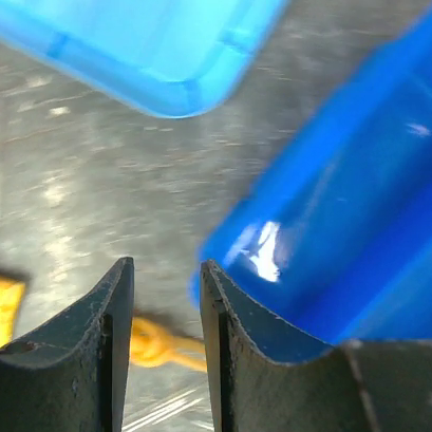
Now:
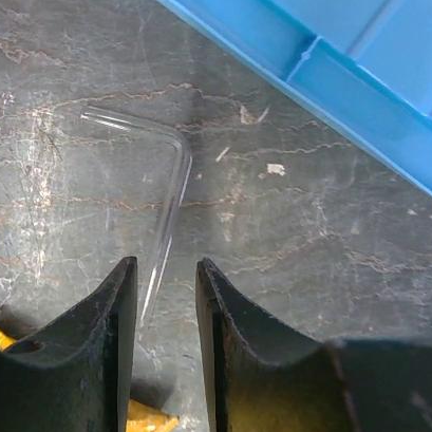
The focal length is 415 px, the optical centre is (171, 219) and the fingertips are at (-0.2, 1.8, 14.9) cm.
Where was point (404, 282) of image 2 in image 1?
[159, 177]
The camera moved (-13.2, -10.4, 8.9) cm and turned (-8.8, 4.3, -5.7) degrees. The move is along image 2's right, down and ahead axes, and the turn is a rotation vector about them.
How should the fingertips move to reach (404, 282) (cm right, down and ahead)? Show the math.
Match in image 1: (159, 177)
Lens distortion: small
Corrected for the turn = (159, 177) rotated by (8.8, -4.3, 5.7) degrees = (135, 108)
Disparity in x = 135 - 404 = -269 px
Pixels from centre = 135 - 171 = -36 px
Depth = (focal length * move right - pixels from centre * move ahead) / disparity = (415 * (-13.2) - (-36) * 8.9) / (-269) = (-5478 - (-320.4)) / (-269) = -5157.6 / (-269) = 19.2 cm
Right of the camera = (x - centre x) * depth / focal length = (404 - 171) * 19.2 / 415 = 10.8 cm
Down from the camera = (y - centre y) * depth / focal length = (282 - 219) * 19.2 / 415 = 2.9 cm
From the fingertips = (right, down, depth) - fingertips = (10.8, 2.9, 19.2) - (-0.2, 1.8, 14.9) = (11.0, 1.1, 4.3) cm
Between the fingers? no
